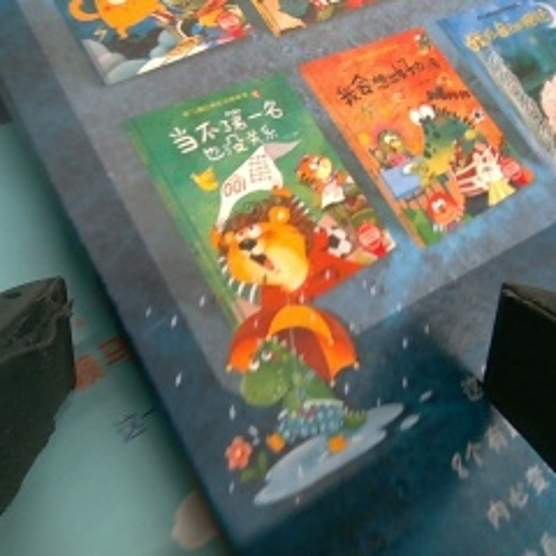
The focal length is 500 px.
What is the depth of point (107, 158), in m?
0.103
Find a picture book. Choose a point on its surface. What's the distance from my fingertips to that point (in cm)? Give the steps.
Where the fingertips would meet: pixel (273, 312), depth ≈ 11.4 cm
Picture book: pixel (439, 156), depth ≈ 11.9 cm
Forward = object depth - fingertip depth = 11.9 - 11.4 = 0.5 cm
Right of the fingertips ≈ 4.0 cm
Down from the fingertips ≈ -3.6 cm
Distance = sqrt(forward^2 + right^2 + down^2) = sqrt(0.5^2 + 4.0^2 + (-3.6)^2) = 5.4 cm
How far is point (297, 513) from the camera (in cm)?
7.9
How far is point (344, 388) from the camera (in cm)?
9.3
